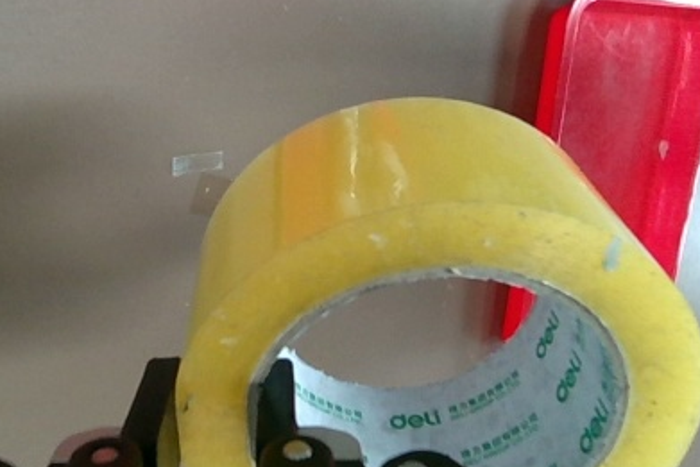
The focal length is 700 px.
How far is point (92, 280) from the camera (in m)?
0.364
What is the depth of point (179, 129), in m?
0.374
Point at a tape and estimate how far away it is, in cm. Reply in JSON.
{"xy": [577, 416], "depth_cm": 15.7}
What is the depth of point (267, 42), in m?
0.395
